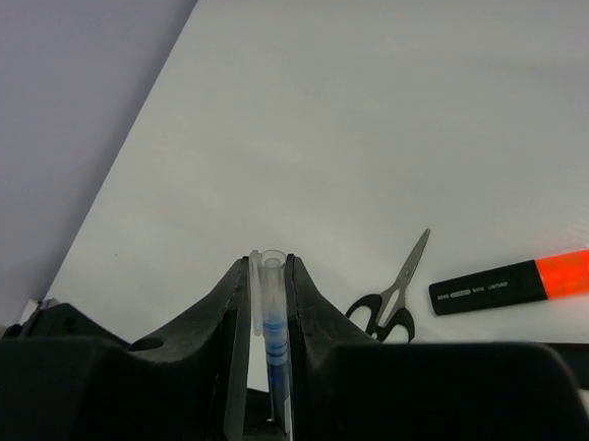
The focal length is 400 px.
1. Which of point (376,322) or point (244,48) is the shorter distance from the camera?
point (376,322)
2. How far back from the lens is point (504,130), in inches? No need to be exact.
Estimated at 13 in.
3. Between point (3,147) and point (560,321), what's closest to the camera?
Point (560,321) is closest.
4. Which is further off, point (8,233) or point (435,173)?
Point (8,233) sits farther back.
